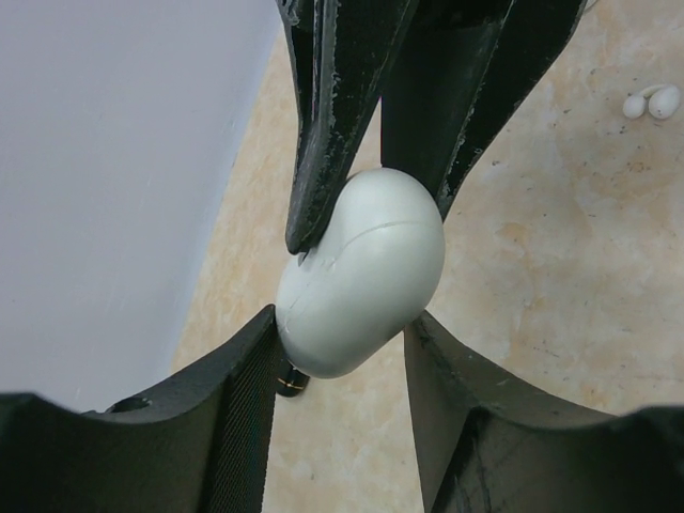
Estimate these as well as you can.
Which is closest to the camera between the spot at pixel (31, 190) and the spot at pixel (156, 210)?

The spot at pixel (31, 190).

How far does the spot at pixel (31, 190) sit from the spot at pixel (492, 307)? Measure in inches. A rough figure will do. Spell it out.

Twenty inches.

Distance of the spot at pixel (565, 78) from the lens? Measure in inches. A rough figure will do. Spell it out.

Twelve inches.

